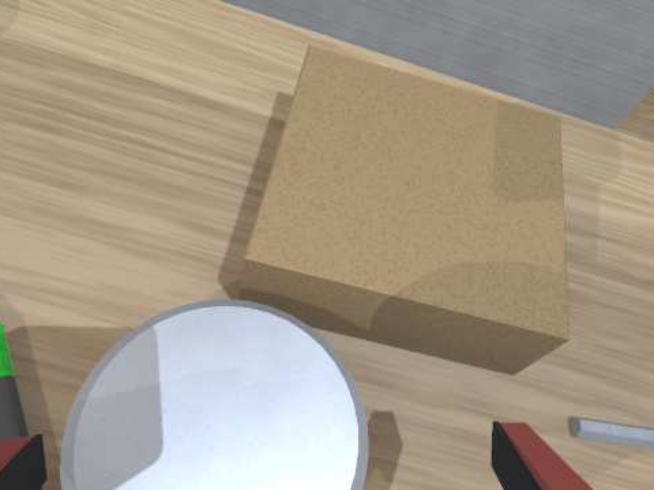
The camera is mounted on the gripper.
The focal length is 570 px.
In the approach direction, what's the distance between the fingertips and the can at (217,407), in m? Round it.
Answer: Along the gripper's pointing direction, the can at (217,407) lies ahead of the fingertips by 0.02 m.
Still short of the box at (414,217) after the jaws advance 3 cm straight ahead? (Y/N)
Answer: Y
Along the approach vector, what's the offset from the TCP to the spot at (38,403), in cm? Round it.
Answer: Along where the gripper points, the separation between its tips and the spot at (38,403) is 5 cm.
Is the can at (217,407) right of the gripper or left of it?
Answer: To reach the can at (217,407), the hand has to go left.
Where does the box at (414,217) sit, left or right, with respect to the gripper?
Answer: With the gripper as reference, the box at (414,217) sits to the right.
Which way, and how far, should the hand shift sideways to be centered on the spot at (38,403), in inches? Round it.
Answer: The TCP must translate sideways to align with the spot at (38,403), by 3 in to the left.
